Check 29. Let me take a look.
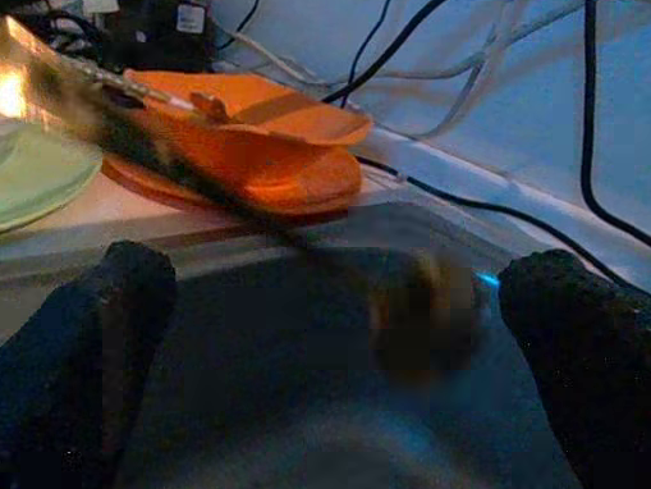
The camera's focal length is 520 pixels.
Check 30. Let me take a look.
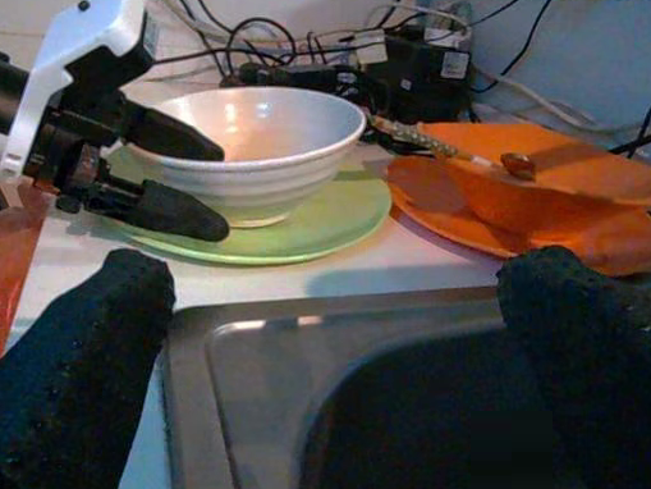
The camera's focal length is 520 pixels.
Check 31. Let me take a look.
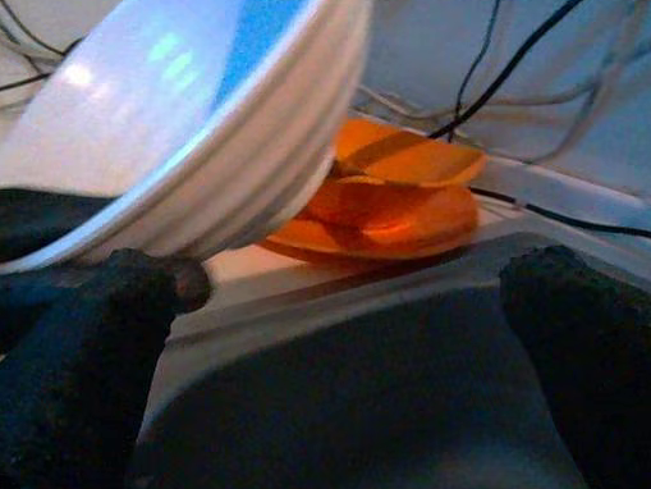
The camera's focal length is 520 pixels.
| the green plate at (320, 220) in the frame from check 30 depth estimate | 37.6 centimeters |
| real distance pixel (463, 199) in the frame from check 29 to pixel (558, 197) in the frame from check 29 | 7.8 centimeters |
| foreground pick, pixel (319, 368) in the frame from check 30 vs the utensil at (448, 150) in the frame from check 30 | pixel (319, 368) in the frame from check 30 |
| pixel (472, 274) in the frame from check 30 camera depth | 35.0 centimeters |
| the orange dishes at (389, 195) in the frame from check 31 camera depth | 37.2 centimeters |
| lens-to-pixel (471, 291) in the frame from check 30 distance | 32.8 centimeters |
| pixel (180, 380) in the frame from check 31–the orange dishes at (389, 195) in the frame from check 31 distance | 19.6 centimeters |
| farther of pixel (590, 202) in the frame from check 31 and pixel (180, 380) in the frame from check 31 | pixel (590, 202) in the frame from check 31 |
